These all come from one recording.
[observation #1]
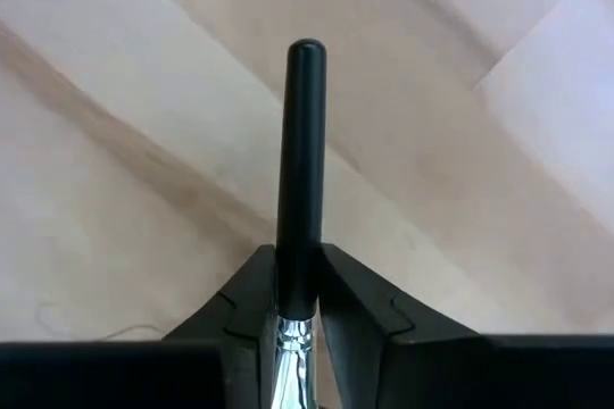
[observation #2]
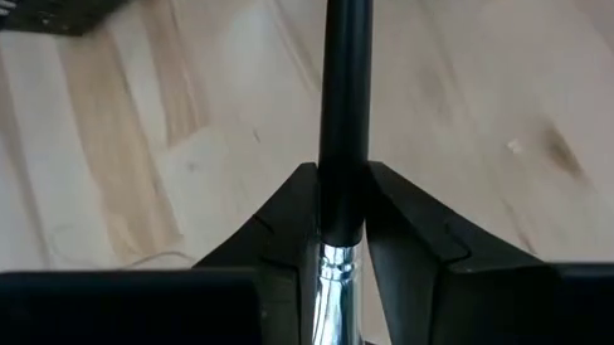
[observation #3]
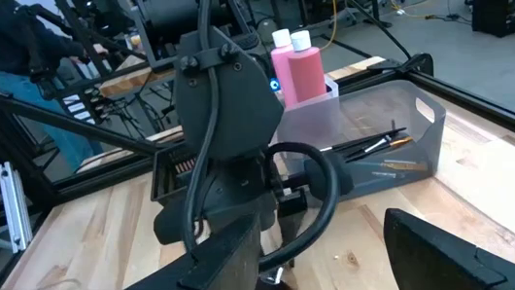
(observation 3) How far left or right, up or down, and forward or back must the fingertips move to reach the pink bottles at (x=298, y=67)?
0.013 m to the left / 0.040 m up / 0.406 m forward
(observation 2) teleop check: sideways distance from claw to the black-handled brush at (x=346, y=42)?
0.002 m to the left
